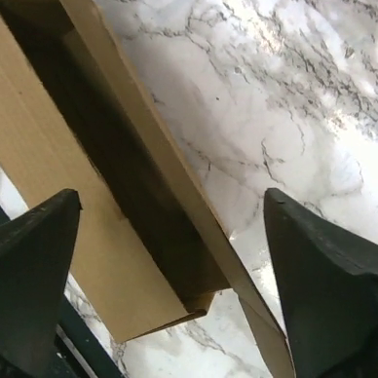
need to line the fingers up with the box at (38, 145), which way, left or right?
Left for the box at (38, 145).

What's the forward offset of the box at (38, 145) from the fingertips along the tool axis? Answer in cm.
I'd say 3.3 cm.

